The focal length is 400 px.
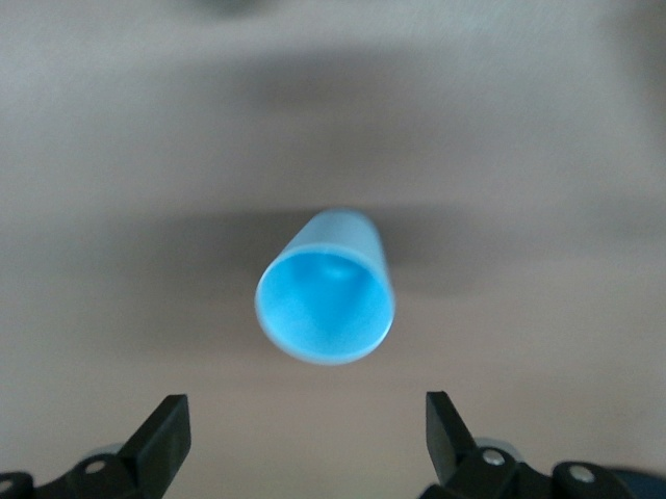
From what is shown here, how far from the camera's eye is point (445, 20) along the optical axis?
8.95 inches

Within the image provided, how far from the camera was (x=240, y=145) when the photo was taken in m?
0.274

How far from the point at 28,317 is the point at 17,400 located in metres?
0.125

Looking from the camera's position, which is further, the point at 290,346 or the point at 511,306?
the point at 511,306

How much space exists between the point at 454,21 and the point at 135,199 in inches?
9.77

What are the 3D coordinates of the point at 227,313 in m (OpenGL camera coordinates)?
(-0.091, -0.052, -0.339)

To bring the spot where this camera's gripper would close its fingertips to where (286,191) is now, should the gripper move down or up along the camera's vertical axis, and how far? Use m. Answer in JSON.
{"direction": "up", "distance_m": 0.102}

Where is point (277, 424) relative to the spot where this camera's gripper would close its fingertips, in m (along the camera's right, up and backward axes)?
(-0.046, -0.110, -0.227)

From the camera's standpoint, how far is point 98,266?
1.095 ft

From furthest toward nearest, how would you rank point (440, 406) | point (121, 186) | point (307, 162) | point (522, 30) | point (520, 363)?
point (520, 363) > point (121, 186) > point (307, 162) > point (522, 30) > point (440, 406)

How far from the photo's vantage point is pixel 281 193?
0.286 m

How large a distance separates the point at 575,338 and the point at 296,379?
233 millimetres

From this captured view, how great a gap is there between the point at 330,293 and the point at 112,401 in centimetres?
27.9

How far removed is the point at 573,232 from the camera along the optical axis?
27.2 cm

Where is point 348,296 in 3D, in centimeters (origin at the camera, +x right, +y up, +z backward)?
(0.9, -3.2, -28.6)

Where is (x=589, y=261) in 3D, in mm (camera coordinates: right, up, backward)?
(178, -7, -280)

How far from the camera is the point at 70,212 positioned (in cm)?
31.4

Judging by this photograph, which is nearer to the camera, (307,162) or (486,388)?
(307,162)

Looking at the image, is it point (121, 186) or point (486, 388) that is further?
point (486, 388)

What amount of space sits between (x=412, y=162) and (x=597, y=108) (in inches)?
4.41

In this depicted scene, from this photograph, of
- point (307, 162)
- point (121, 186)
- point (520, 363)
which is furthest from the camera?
point (520, 363)

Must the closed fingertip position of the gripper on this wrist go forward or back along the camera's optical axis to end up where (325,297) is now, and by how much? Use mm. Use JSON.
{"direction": "forward", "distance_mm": 123}

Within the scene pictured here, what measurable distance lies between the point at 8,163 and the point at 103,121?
92 mm

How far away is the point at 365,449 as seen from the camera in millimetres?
392

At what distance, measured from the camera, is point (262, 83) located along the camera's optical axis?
255 mm

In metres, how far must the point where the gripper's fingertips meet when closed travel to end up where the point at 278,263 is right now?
0.098

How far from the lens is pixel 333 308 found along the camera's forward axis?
276 mm
